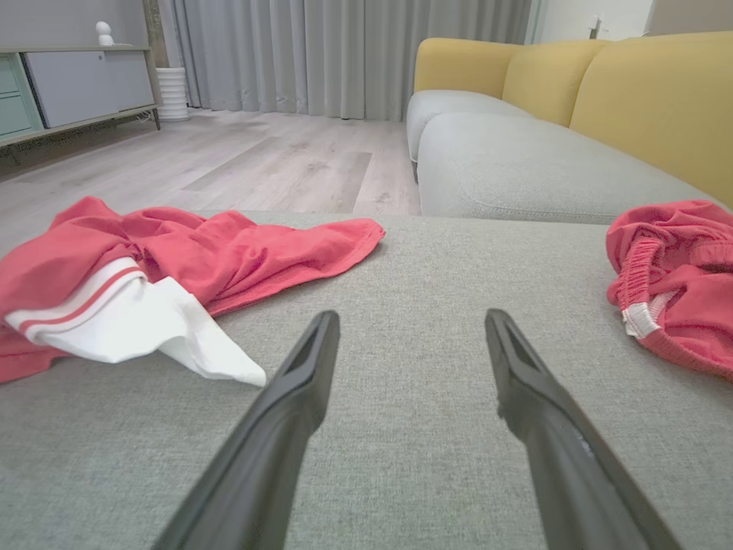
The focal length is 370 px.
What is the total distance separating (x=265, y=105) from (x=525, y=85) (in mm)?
2470

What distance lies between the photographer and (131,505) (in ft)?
0.53

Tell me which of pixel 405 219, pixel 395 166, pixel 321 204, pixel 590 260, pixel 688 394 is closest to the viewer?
pixel 688 394

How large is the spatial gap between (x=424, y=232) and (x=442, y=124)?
1.08 m

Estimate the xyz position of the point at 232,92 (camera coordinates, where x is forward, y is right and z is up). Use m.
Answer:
(3.614, -1.212, 1.665)

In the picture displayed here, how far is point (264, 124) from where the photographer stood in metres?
3.10

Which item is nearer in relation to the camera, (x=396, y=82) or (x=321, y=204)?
(x=321, y=204)

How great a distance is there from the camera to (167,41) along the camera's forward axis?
127.80 inches

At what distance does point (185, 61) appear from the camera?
3.50 m

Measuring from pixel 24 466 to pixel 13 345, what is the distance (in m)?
0.08

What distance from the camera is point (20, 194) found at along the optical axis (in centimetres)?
158.7

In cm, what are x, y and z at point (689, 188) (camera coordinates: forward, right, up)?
(71.1, 68.0, 18.6)

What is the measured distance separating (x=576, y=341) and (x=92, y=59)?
2720 mm

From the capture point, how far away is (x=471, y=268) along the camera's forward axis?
1.028 ft

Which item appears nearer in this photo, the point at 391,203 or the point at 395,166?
the point at 391,203

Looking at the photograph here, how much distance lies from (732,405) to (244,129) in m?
3.12

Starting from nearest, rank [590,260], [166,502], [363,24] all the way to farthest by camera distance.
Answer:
[166,502] → [590,260] → [363,24]

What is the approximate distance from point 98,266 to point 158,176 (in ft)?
6.05

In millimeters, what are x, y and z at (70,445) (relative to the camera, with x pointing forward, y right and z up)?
(185, -140, -81)

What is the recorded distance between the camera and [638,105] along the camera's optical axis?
103.9 cm

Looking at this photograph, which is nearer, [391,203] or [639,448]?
[639,448]

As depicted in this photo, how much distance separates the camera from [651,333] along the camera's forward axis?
8.22 inches

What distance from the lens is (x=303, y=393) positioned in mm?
80
